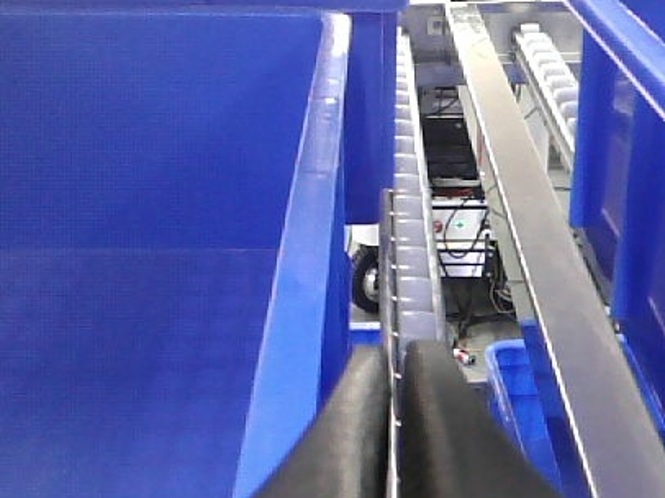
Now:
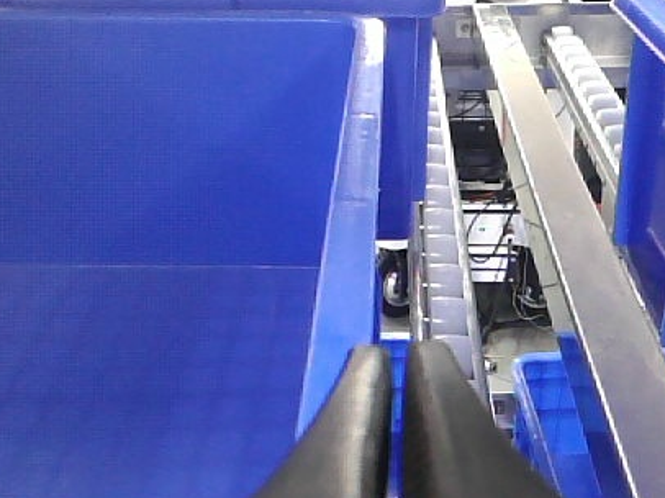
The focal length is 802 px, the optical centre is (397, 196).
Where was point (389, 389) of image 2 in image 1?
on the gripper
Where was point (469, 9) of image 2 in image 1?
[440, 6]
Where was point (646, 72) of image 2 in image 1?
[595, 65]
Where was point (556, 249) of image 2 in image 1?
[516, 231]
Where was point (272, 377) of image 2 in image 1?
[247, 351]
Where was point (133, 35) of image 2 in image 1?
[113, 30]
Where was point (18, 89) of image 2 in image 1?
[3, 81]
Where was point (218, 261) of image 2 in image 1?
[196, 246]
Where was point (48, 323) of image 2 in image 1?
[33, 304]
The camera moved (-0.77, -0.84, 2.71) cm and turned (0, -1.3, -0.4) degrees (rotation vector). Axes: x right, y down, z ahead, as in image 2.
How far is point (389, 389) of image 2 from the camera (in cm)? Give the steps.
In image 1: it moves with the camera, so can't triangulate
Depth by eye ≈ 10.0 cm
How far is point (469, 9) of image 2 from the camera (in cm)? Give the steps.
In image 1: (440, 6)
Lens distortion: small
Without the rotation = (440, 6) rotated by (0, 1.3, 0.4) degrees = (460, 6)
Parallax in x = 460 − 469 = -9 px, too small to triangulate
Depth by eye ≈ 98.9 cm
